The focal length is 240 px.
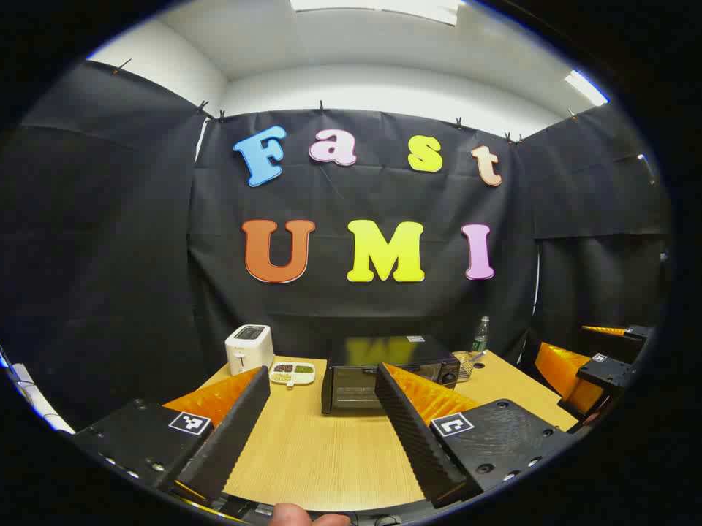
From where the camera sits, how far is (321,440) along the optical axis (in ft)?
1.222

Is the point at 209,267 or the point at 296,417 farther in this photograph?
the point at 209,267

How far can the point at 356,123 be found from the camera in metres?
0.916

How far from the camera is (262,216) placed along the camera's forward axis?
0.887 meters

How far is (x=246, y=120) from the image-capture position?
0.827 meters

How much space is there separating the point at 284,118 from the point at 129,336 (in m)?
1.166

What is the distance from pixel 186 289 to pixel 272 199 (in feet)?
1.758

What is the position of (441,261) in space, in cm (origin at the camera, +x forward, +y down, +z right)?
(96.0, -0.8, 38.4)

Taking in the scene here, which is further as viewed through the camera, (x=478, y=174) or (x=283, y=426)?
(x=478, y=174)

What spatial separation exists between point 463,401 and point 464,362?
70.0 centimetres

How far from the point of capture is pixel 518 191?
3.209ft

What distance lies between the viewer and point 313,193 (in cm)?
91.8

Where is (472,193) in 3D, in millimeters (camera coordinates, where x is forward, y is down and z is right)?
(979, -377, 579)

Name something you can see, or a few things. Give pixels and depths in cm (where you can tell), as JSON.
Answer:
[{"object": "green bottle", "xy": [480, 334], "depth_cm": 72.0}, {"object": "white toaster", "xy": [248, 348], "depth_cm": 58.2}, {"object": "small wire basket", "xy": [464, 363]}, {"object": "table", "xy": [317, 452], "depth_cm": 32.8}, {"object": "divided snack dish", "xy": [292, 372], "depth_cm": 66.7}, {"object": "black electric oven", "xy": [368, 370], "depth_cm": 44.5}]

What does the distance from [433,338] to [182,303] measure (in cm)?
87.9

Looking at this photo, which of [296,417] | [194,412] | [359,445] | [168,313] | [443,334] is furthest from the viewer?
[443,334]

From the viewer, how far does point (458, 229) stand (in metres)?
0.977

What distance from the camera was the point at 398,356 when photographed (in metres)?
0.493
